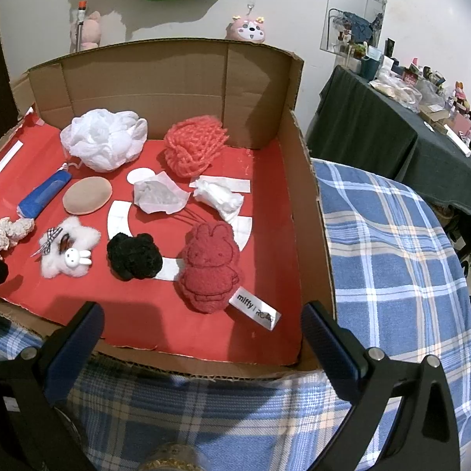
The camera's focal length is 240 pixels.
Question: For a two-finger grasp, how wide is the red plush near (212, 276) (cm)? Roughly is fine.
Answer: 4

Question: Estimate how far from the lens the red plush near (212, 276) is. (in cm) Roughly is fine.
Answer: 16

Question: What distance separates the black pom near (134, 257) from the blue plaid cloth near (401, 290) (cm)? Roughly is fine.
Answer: 25

